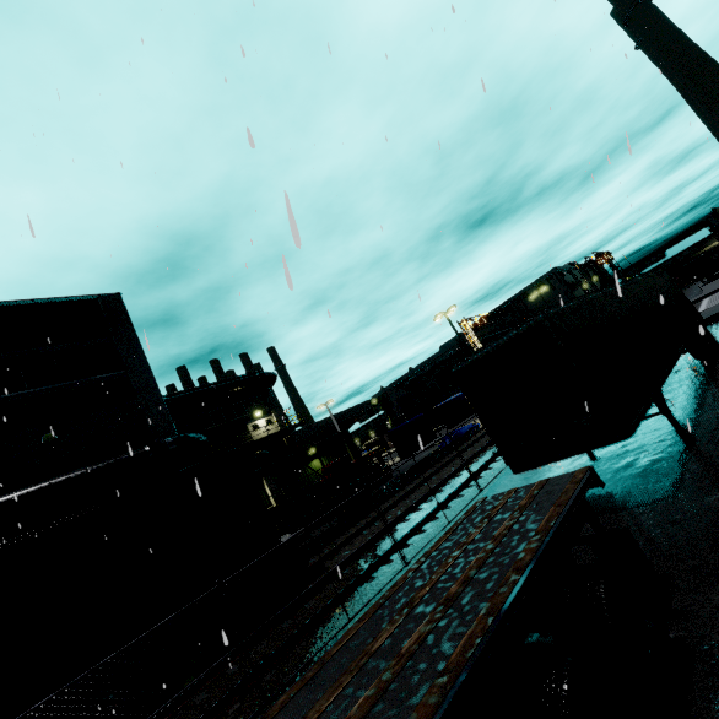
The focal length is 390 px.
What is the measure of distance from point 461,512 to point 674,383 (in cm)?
985

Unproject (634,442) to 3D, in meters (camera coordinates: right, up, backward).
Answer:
(7.53, -2.25, -11.02)

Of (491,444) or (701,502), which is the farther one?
(491,444)

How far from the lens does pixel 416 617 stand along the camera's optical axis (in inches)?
162

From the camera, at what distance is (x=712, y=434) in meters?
8.89

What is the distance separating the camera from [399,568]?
984 centimetres

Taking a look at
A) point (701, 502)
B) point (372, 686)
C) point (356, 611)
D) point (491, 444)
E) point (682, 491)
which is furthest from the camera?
point (491, 444)

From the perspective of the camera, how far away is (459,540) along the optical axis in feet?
18.4

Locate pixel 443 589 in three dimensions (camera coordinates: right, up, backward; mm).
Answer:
(917, -2516, -4397)

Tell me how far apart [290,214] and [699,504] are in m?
8.36

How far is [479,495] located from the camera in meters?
12.6

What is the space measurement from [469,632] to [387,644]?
0.98m

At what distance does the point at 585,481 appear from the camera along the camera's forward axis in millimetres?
5314

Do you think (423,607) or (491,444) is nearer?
(423,607)

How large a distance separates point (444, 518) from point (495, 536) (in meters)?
7.32

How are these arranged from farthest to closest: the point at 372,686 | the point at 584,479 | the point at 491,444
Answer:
the point at 491,444 > the point at 584,479 > the point at 372,686

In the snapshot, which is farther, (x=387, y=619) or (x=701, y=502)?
(x=701, y=502)

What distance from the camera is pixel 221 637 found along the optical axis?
11293 mm

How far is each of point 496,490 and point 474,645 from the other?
34.6ft

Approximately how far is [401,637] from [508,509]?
262cm

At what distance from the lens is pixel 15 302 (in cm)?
1598

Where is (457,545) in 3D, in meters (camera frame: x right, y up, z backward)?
(1.33, -2.53, -5.47)

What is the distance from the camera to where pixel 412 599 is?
452cm
